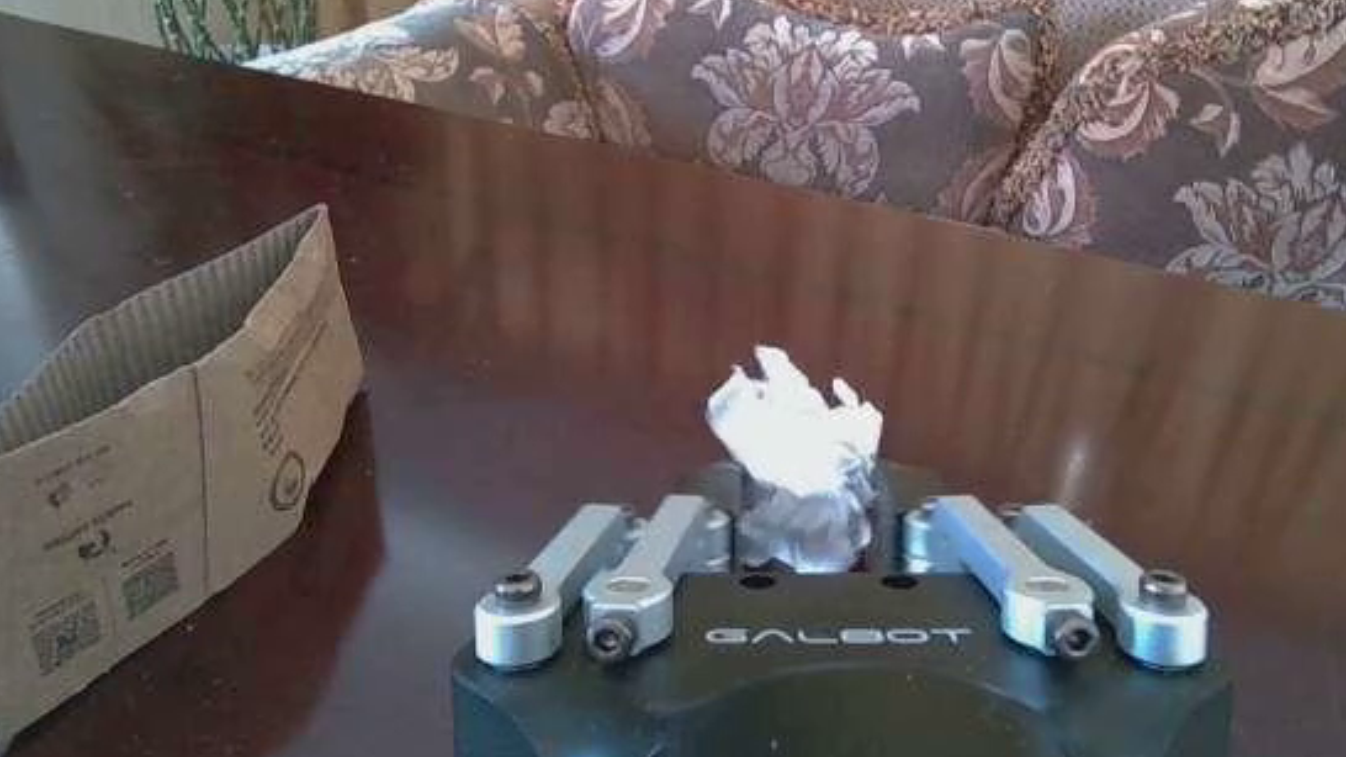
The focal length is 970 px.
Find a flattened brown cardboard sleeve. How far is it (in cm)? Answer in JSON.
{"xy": [166, 427], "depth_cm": 17.6}
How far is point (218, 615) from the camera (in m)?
0.196
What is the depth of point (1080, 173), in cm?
118.7
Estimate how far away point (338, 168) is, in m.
0.387
